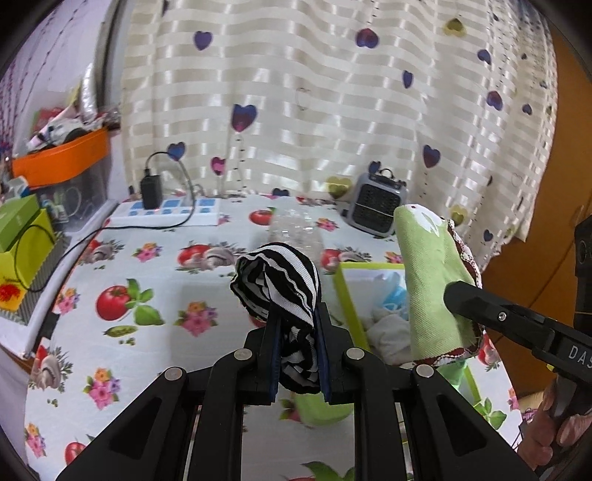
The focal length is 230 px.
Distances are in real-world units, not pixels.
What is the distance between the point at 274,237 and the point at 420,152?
0.549 m

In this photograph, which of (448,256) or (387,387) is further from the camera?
(448,256)

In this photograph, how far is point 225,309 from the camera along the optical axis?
29.5 cm

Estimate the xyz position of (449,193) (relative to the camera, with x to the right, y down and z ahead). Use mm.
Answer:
(424, -159, 507)

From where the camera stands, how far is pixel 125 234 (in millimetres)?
374

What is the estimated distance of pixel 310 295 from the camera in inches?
4.18

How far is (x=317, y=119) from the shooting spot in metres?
0.461

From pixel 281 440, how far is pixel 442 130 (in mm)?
717

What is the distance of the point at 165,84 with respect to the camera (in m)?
0.328

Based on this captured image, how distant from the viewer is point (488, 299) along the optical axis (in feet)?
0.296

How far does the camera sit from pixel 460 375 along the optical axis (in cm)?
12.3

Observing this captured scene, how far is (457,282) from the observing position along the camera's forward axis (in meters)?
0.109

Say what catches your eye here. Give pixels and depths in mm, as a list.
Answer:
- black-and-white striped cloth (278, 285): 106 mm
- table (155, 281): 305 mm

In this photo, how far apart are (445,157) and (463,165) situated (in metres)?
0.054

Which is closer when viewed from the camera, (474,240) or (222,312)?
(222,312)

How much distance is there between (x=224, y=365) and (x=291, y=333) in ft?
0.121

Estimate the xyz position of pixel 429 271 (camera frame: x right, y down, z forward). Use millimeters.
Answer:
(77, 12, 114)

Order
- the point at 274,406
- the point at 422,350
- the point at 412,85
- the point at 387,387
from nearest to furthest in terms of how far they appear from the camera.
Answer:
1. the point at 387,387
2. the point at 422,350
3. the point at 274,406
4. the point at 412,85
